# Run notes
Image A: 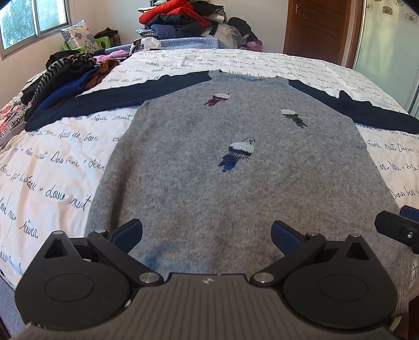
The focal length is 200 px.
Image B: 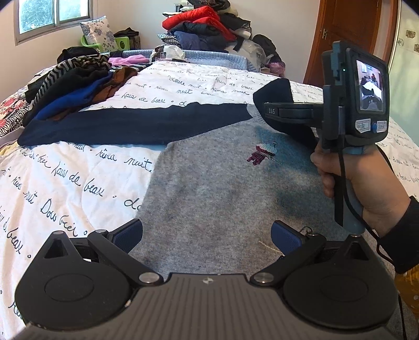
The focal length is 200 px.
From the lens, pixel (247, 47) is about 66.4 inches away.
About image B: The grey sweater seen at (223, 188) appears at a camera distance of 9.9 inches.
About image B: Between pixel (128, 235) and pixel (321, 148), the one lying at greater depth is pixel (321, 148).
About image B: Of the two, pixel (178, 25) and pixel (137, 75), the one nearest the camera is pixel (137, 75).
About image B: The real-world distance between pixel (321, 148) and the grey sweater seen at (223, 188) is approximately 5.2 inches.
